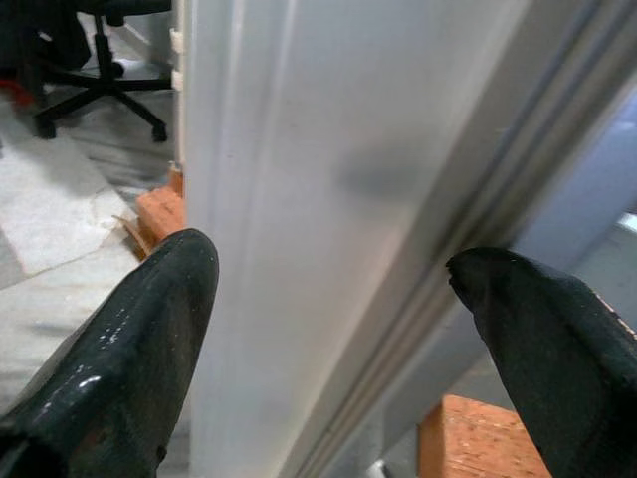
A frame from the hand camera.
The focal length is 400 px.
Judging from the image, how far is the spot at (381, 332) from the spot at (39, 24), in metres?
1.066 m.
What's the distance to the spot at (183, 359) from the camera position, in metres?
0.075 m.
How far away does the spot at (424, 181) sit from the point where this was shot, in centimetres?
9.8 cm.
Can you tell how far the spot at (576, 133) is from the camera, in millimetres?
74 mm.
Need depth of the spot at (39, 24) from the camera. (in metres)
0.858 m.
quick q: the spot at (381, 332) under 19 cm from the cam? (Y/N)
Y.
